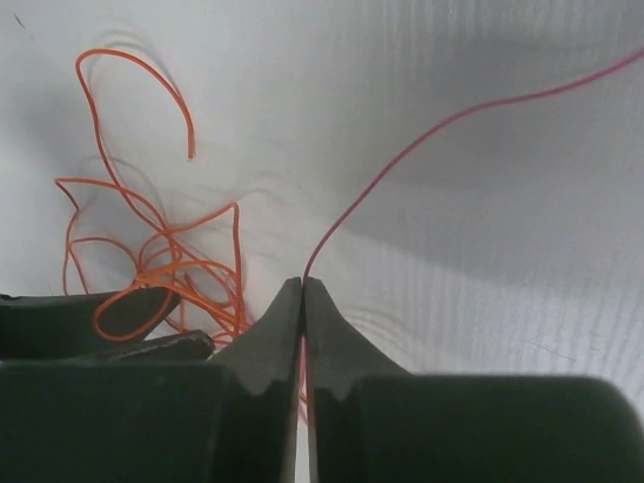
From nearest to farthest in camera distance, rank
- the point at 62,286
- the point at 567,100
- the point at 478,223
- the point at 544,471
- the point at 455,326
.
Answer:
the point at 544,471, the point at 567,100, the point at 478,223, the point at 455,326, the point at 62,286

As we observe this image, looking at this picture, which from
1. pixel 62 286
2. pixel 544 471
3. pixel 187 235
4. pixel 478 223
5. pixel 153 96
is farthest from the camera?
pixel 62 286

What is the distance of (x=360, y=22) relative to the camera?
0.136 meters

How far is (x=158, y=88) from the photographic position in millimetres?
190

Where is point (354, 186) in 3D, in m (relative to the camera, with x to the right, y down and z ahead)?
(0.011, -0.020, 0.162)

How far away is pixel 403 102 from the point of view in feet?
0.459

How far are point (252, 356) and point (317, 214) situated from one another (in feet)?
0.329

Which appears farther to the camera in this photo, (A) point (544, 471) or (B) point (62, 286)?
(B) point (62, 286)

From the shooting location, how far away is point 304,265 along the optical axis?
192 millimetres

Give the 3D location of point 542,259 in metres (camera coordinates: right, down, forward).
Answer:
(0.066, 0.005, 0.139)

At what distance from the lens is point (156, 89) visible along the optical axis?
0.626 feet

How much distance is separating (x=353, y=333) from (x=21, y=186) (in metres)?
0.286

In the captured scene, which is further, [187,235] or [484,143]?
[187,235]

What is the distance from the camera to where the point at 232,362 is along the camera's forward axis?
78mm

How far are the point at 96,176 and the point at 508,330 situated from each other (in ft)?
0.696

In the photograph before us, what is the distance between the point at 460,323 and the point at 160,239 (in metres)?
0.154

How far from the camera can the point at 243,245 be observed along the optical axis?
0.675 ft

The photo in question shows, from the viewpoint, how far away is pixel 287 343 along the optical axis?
8.9cm

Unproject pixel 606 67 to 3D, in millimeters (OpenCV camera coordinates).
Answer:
(69, -42, 111)

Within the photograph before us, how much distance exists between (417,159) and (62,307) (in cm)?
18.3

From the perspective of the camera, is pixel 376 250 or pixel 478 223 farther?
pixel 376 250

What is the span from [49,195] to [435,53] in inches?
9.81

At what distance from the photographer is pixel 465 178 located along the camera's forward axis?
0.141 meters
